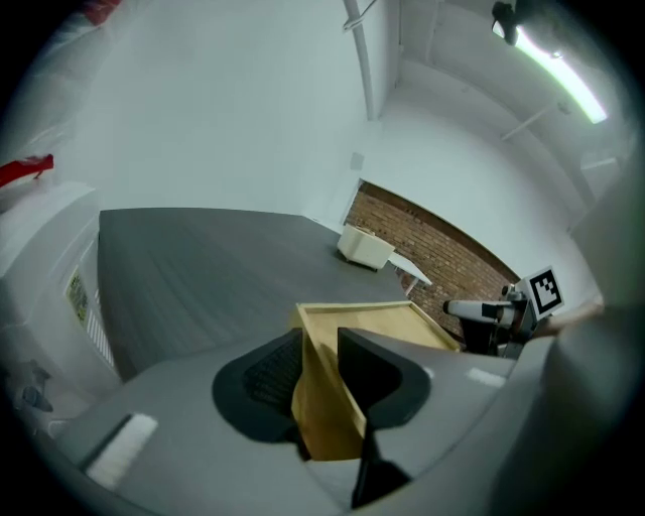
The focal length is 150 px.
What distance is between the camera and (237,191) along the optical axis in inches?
22.47

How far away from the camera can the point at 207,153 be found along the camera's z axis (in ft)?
1.209

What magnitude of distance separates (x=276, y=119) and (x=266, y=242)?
0.566 metres

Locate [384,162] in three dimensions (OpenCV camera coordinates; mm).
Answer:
(797, -1181, 1610)

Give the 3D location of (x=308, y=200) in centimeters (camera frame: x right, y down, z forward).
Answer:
(-8.8, -48.1, 120.1)

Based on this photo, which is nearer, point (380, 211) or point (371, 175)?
point (371, 175)

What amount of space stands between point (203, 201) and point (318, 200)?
3.513ft

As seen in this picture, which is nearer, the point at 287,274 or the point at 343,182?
the point at 287,274

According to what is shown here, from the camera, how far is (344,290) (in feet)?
1.215

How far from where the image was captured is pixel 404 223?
182.0 centimetres

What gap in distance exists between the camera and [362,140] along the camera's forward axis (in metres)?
1.555

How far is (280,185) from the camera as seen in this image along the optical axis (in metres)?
0.808

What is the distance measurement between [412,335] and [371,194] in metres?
2.059

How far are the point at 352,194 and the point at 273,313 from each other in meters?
1.924

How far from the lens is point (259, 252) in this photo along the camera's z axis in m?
0.360

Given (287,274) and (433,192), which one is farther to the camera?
(433,192)

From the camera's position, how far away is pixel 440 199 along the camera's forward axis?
1.493 m

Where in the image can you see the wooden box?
(378,326)
